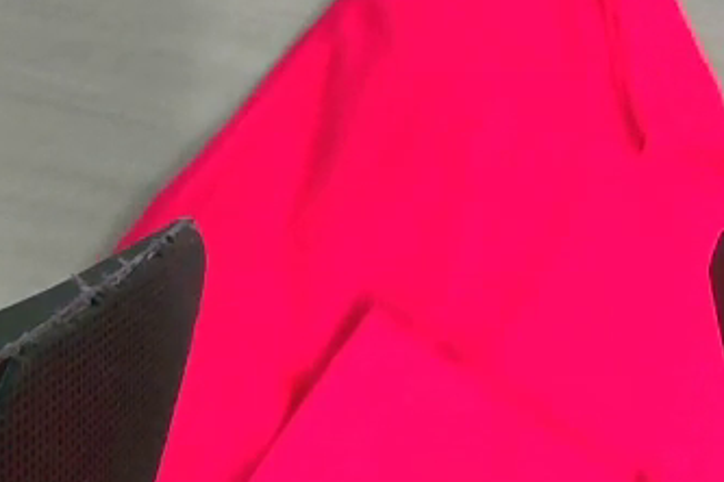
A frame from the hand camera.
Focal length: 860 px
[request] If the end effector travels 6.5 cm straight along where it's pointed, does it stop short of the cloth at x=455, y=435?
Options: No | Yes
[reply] No
